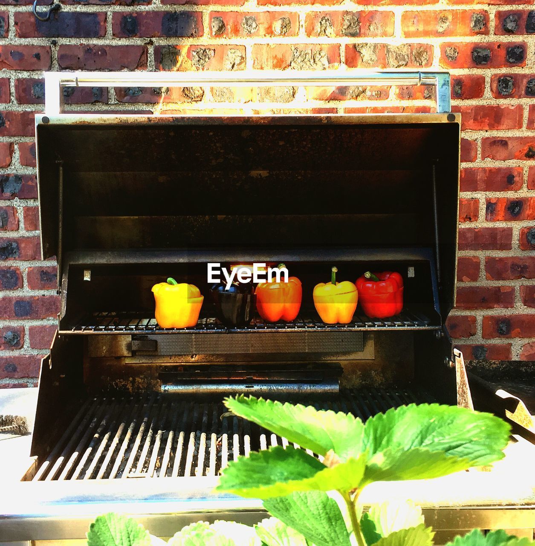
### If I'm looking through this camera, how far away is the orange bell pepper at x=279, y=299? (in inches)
52.0 inches

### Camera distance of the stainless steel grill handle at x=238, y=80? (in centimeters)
116.4 centimeters

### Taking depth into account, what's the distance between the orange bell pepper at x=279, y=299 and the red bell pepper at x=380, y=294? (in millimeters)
197 millimeters

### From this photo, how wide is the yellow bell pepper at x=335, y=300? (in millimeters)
86 millimeters

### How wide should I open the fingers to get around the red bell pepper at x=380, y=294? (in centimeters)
9.5 centimeters

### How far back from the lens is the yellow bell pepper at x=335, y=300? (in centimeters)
130.6 centimeters

